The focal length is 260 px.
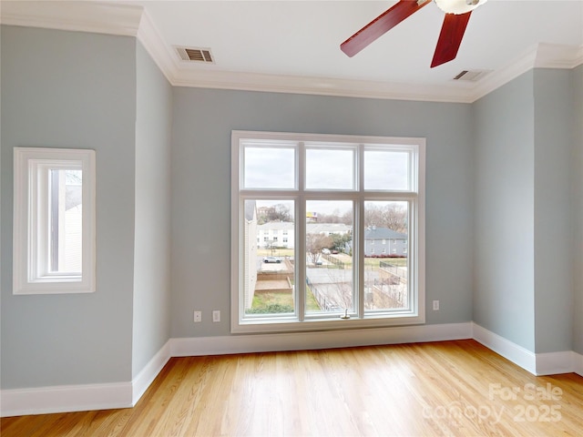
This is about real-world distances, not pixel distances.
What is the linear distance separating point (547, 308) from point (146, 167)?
3.63 metres

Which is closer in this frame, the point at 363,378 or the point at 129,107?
the point at 129,107

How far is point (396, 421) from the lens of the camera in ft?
5.69

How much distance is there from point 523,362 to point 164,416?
3042mm

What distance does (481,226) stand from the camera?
284cm

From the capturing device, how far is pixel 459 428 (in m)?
1.69

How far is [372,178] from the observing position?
114 inches

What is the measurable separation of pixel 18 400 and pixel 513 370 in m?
3.89

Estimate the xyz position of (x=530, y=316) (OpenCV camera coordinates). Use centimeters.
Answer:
(212, 87, 231)

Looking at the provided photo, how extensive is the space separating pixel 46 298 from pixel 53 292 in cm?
6

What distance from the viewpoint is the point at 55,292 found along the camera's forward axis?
1797mm

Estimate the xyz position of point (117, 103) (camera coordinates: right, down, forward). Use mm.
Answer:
(-1248, -824, 1862)

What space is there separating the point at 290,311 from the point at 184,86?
2.55 metres

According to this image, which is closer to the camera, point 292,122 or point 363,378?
point 363,378

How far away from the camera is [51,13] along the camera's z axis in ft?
5.71

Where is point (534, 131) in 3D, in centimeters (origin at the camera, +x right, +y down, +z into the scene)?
(213, -76, 229)

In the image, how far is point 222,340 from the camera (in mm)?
2615

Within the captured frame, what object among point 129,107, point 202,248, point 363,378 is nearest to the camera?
point 129,107

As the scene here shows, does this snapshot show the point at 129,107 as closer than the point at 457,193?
Yes

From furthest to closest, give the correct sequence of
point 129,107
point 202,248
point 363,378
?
1. point 202,248
2. point 363,378
3. point 129,107

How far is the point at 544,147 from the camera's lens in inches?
90.1

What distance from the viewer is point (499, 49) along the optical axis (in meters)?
2.22

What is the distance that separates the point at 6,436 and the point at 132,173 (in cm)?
179
